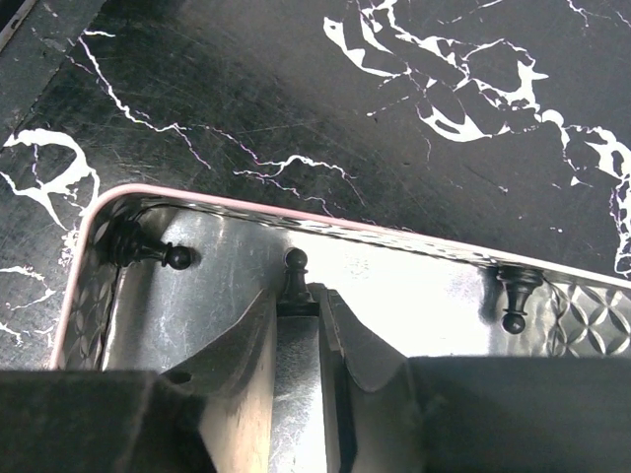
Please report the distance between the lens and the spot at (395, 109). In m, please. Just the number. 0.170
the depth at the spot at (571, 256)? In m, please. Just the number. 0.182
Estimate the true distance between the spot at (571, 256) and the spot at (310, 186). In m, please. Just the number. 0.115
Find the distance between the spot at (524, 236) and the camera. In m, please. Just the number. 0.178
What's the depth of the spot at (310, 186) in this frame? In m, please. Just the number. 0.163
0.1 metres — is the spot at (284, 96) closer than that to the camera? Nope.
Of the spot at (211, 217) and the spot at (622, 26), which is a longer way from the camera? spot at (622, 26)
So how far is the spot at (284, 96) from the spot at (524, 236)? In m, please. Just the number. 0.113
